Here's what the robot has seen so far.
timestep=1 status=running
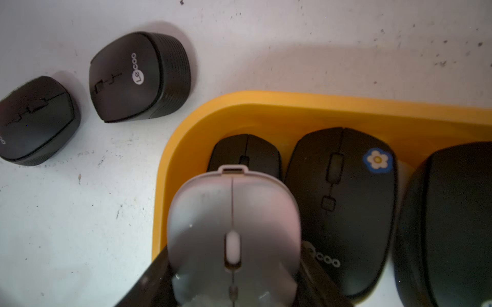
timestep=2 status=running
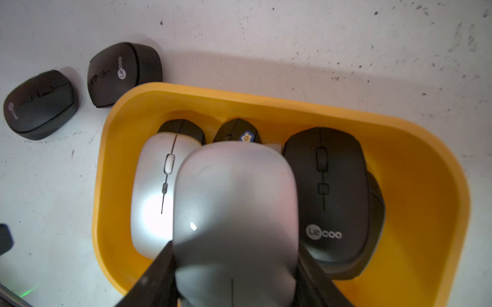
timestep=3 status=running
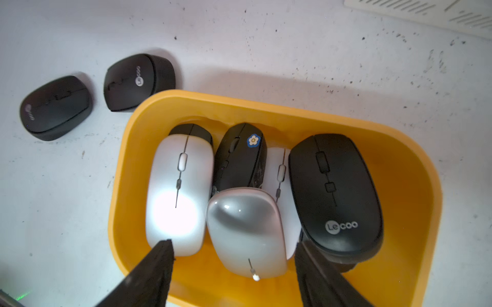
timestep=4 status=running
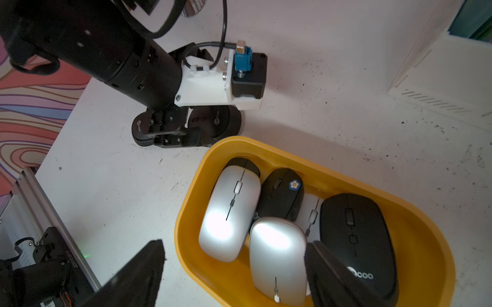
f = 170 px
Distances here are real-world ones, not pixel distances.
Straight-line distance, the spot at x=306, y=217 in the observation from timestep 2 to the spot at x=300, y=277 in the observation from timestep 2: 4cm.
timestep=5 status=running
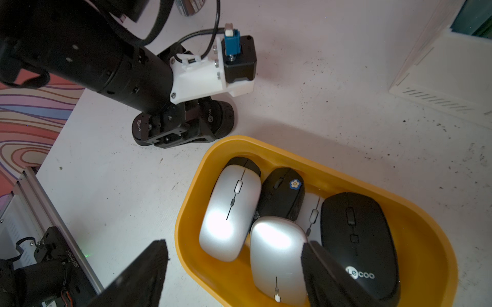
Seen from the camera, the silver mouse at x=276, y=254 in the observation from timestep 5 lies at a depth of 17cm.
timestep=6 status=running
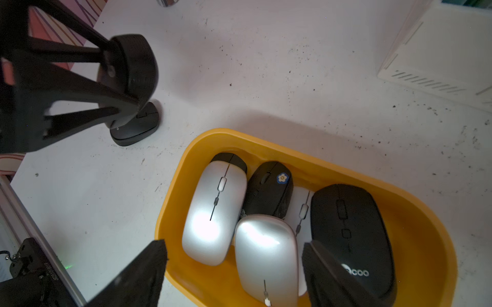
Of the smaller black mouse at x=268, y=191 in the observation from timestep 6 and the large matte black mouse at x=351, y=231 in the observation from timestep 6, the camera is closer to the large matte black mouse.
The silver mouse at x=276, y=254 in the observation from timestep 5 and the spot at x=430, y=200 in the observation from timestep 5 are 19cm apart.
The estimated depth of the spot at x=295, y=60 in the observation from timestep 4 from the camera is 28cm.
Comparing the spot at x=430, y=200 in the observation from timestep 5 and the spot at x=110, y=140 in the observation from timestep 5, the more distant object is the spot at x=110, y=140 in the observation from timestep 5.
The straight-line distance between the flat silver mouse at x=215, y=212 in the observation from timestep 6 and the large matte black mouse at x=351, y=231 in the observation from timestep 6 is 13cm.
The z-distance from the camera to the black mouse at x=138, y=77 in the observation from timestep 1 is 13cm.
